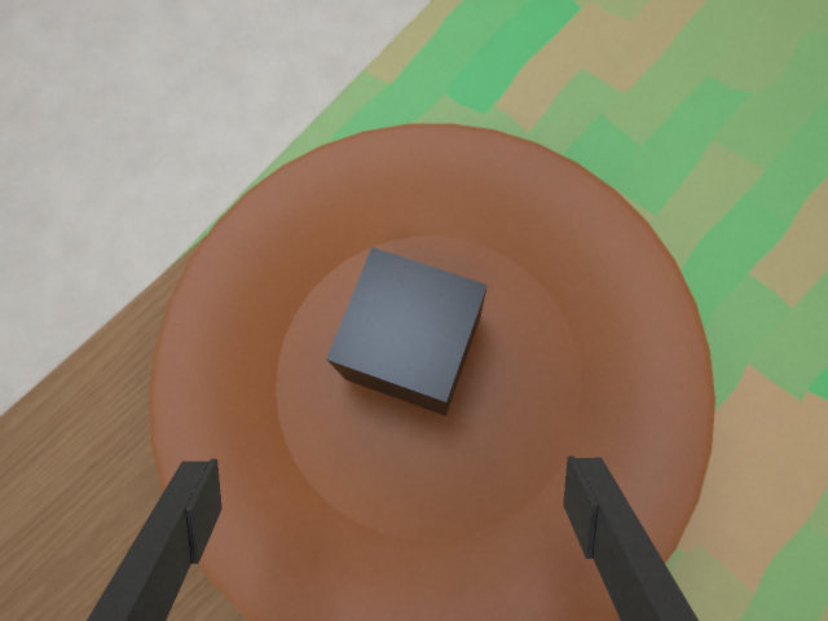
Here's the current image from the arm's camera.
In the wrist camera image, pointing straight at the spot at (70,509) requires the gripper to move down.
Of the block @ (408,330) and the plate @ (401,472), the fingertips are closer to the block.
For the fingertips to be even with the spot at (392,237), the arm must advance 13.0 centimeters.
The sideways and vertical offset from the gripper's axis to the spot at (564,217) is 7.3 centimeters right and 5.1 centimeters up.
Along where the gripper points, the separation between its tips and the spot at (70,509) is 8.1 centimeters.
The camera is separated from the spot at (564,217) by 27.4 centimeters.
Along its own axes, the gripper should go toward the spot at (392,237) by 0.0 centimeters left and 4.1 centimeters up.
